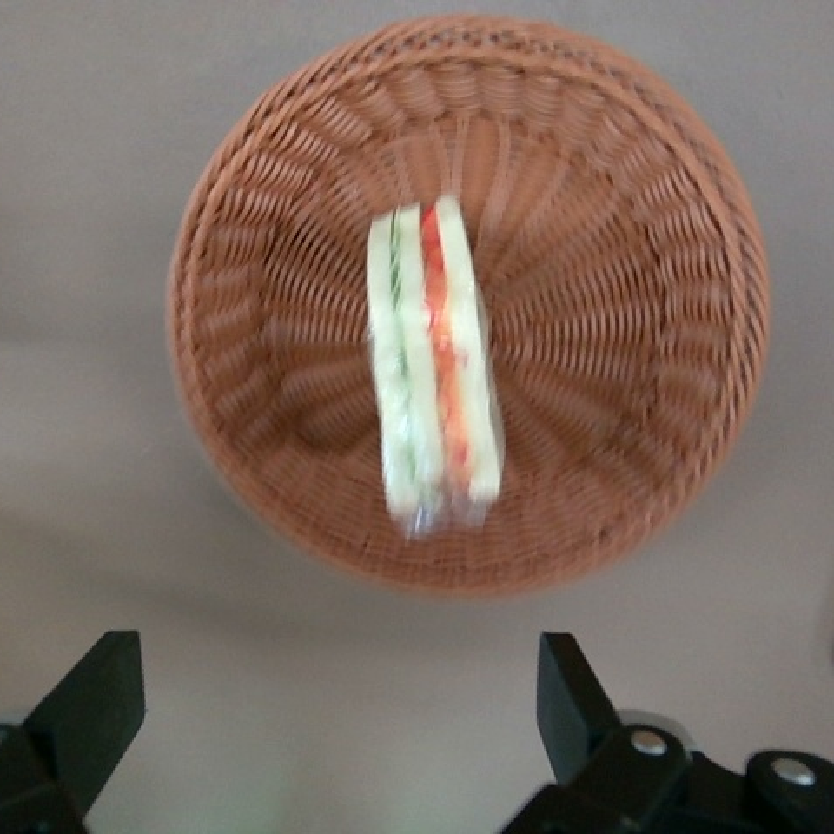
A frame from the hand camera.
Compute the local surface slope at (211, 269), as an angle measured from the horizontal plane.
63°
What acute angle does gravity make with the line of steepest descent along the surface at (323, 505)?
35°
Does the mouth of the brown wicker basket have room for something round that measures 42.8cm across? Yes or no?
No
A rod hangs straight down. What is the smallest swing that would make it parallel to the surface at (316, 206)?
83°
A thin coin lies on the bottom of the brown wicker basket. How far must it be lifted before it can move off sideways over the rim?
5.0cm
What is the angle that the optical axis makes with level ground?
67°
